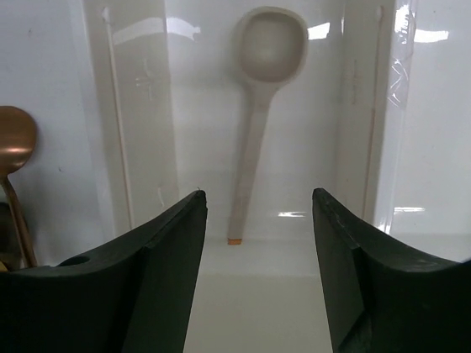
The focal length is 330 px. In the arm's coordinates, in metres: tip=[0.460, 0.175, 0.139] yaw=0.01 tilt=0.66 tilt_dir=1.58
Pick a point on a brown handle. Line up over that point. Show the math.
Brown handle: at (23, 235)
Going straight down, the gripper lands at: (264, 151)
Offset right in the picture: about -0.197 m
Offset up in the picture: about -0.066 m
Picture right, in the arm's axes = (cos(yaw), sin(yaw)) = (cos(0.01), sin(0.01)) = (1.000, 0.010)
Picture up, in the arm's axes = (-sin(yaw), cos(yaw)) = (-0.010, 1.000)
Move = offset right * picture right + offset up * picture up = -0.197 * (1.000, 0.010) + (-0.066) * (-0.010, 1.000) = (-0.196, -0.068) m
New position = tip + move = (0.460, 0.175) + (-0.196, -0.068) = (0.264, 0.107) m
Distance to move = sqrt((-0.196)^2 + (-0.068)^2) = 0.207 m
Lined up already (within 0.02 m)? 0.207 >= 0.02, so no
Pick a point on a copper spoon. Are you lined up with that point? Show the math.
Copper spoon: at (18, 125)
Going straight down, the gripper lands at: (264, 151)
Offset right in the picture: about -0.178 m
Offset up in the picture: about 0.024 m
Picture right, in the arm's axes = (cos(yaw), sin(yaw)) = (cos(0.01), sin(0.01)) = (1.000, 0.010)
Picture up, in the arm's axes = (-sin(yaw), cos(yaw)) = (-0.010, 1.000)
Move = offset right * picture right + offset up * picture up = -0.178 * (1.000, 0.010) + 0.024 * (-0.010, 1.000) = (-0.178, 0.022) m
New position = tip + move = (0.460, 0.175) + (-0.178, 0.022) = (0.282, 0.197) m
Distance to move = sqrt((-0.178)^2 + 0.022^2) = 0.179 m
Lined up (within 0.02 m)? 0.179 >= 0.02, so no
